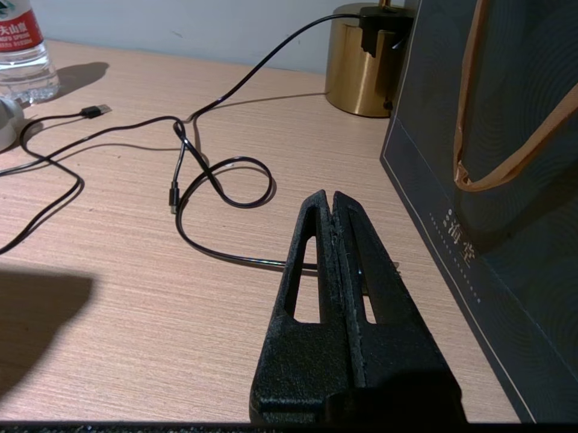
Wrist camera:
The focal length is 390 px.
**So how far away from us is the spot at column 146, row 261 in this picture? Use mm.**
about 298 millimeters

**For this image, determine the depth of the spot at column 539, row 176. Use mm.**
about 194 millimeters

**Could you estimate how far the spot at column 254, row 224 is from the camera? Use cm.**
about 33.3 centimeters

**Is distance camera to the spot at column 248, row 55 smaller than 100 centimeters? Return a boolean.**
true

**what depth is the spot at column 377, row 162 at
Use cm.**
about 40.6 centimeters

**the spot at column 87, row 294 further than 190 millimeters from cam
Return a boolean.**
true

